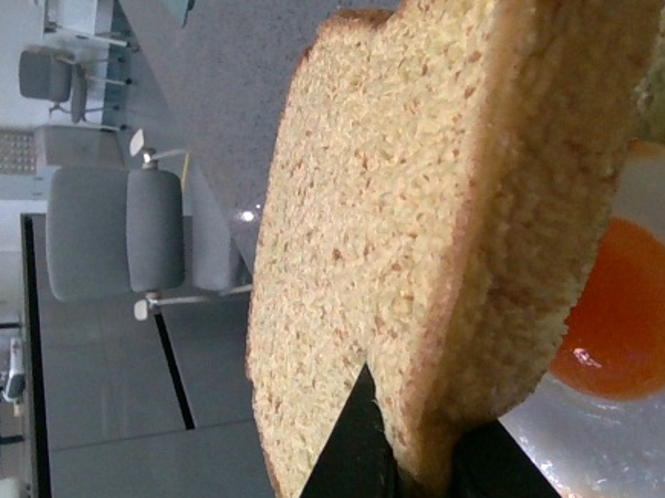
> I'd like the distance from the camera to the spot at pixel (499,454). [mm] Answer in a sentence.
The estimated depth of the spot at pixel (499,454) from the camera is 72 millimeters.
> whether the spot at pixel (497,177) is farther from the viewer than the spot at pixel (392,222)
no
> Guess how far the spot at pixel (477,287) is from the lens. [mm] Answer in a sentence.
In this image, the depth of the spot at pixel (477,287) is roughly 67 millimeters.
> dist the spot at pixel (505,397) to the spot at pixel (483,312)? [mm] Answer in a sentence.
Between the spot at pixel (505,397) and the spot at pixel (483,312), the distance is 13 millimeters.
